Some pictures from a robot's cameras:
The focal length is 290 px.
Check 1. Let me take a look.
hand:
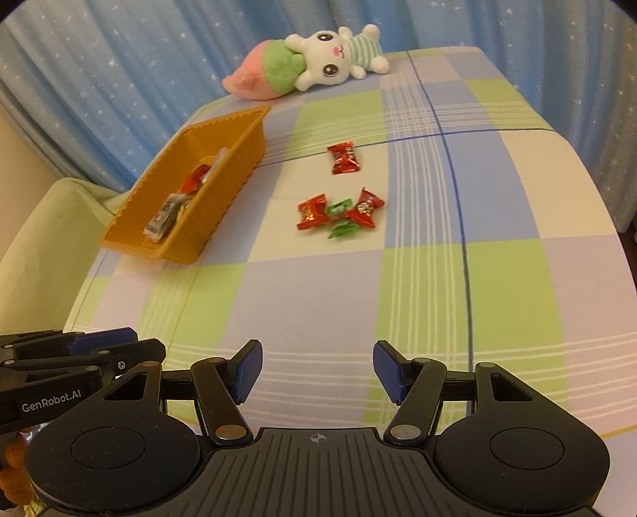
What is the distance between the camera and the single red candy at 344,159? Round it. About 34 cm.
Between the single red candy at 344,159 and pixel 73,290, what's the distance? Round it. About 136 cm.
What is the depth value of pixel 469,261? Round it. About 23 cm.
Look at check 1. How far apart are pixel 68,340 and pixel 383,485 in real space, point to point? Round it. About 22 cm.
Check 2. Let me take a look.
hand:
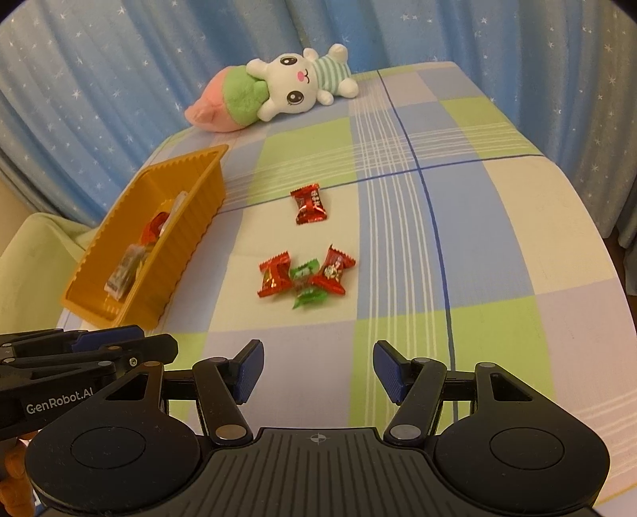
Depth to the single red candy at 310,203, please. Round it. About 31 cm.
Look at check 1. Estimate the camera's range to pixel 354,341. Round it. About 23 cm.
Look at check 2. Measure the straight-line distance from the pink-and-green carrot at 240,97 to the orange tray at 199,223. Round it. About 27 cm.
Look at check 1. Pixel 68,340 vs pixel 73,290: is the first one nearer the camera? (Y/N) Y.
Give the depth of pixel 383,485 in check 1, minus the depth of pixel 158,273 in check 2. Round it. -25 cm.
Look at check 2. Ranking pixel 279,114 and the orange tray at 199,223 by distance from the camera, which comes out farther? Pixel 279,114.
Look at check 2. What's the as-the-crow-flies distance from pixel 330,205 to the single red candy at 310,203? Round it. About 2 cm.
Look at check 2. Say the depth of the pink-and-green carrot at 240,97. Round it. About 45 cm.
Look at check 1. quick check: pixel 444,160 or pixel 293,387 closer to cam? Pixel 293,387.
